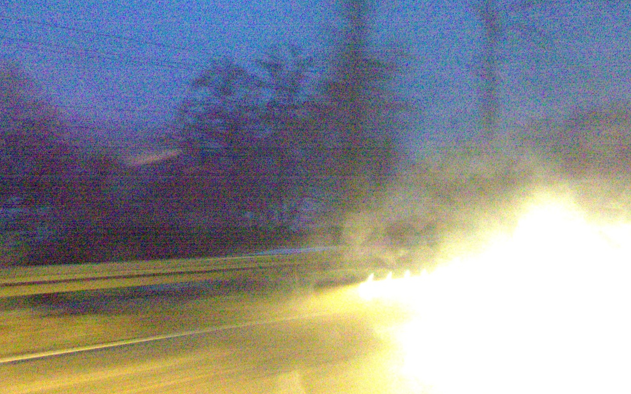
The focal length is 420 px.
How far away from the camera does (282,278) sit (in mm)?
8631

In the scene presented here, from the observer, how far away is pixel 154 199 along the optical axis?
103ft

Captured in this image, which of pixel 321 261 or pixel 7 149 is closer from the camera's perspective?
pixel 321 261

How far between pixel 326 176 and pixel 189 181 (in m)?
25.2

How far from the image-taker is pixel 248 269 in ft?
19.5

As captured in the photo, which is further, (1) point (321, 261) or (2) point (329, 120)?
(2) point (329, 120)

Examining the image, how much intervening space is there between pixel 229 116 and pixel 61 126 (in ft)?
54.8

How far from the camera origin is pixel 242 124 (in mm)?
35508

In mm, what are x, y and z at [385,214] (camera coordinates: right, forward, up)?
(3300, 20399, -817)

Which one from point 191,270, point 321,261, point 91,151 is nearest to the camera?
point 191,270

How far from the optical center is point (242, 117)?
1402 inches

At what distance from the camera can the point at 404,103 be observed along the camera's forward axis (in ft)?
37.2

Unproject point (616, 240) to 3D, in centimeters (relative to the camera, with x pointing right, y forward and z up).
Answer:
(376, 556, -52)

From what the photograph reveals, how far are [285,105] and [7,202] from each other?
3865 centimetres

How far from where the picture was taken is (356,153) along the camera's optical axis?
466 inches

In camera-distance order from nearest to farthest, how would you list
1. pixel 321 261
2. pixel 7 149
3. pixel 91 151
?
1. pixel 321 261
2. pixel 7 149
3. pixel 91 151

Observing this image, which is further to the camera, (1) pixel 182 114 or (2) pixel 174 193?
(1) pixel 182 114

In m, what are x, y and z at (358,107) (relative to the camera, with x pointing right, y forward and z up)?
(1.20, 12.06, 2.44)

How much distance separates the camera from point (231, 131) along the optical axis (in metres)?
35.6

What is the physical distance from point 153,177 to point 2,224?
1474 cm

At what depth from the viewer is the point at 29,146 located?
35.6 m

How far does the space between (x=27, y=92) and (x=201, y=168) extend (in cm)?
1725

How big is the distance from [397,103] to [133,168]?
4111cm
